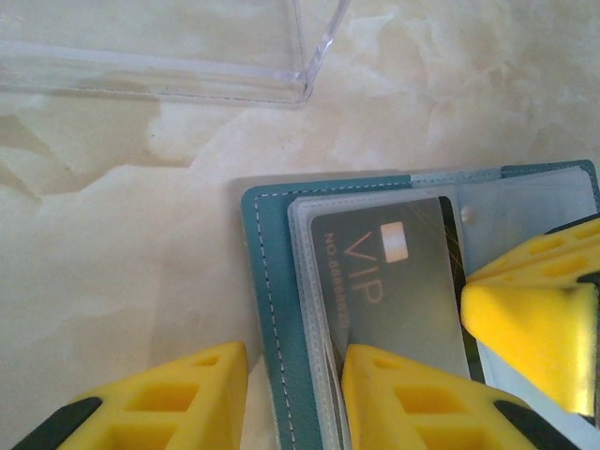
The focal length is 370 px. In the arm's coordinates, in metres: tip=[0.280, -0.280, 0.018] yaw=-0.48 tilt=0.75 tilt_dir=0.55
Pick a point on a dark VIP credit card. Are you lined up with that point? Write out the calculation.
Dark VIP credit card: pixel (390, 269)
Spot straight below the gripper: (294, 361)
Error right in the image: about 0.028 m
Error up in the image: about 0.024 m
Image right, in the arm's axes = (cos(yaw), sin(yaw)) = (cos(-0.48), sin(-0.48)) = (0.887, -0.462)
Image up, in the arm's axes = (-sin(yaw), cos(yaw)) = (0.462, 0.887)
Move = error right * image right + error up * image up = 0.028 * (0.887, -0.462) + 0.024 * (0.462, 0.887) = (0.036, 0.008) m
Target = tip + move = (0.280, -0.280) + (0.036, 0.008) = (0.316, -0.272) m
Length of the move = sqrt(0.036^2 + 0.008^2) = 0.037 m
Lined up (within 0.02 m)? 0.037 >= 0.02, so no
